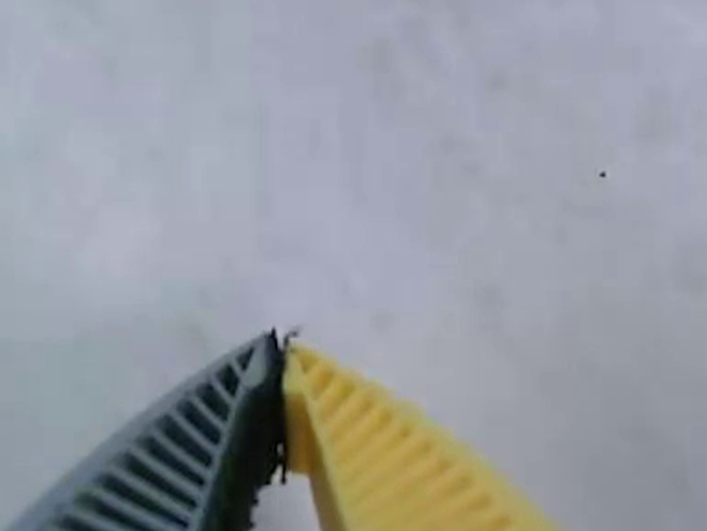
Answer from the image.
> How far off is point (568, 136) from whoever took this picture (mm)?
161
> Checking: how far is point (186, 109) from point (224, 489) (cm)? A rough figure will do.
9
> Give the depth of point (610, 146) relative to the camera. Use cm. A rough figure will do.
16
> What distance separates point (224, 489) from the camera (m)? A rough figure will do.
0.10
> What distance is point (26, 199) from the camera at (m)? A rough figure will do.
0.17
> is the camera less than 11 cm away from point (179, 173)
no
